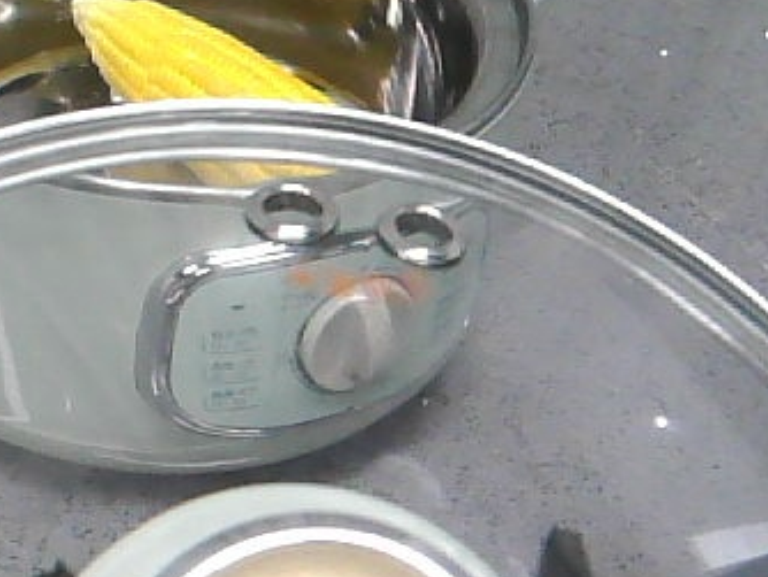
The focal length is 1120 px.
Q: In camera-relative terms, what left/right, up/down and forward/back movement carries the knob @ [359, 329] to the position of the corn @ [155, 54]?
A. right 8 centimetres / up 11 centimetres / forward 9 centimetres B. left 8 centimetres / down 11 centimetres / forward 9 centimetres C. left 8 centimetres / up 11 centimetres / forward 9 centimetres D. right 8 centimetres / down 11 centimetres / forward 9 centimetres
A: C
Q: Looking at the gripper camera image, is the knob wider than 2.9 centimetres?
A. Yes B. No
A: A
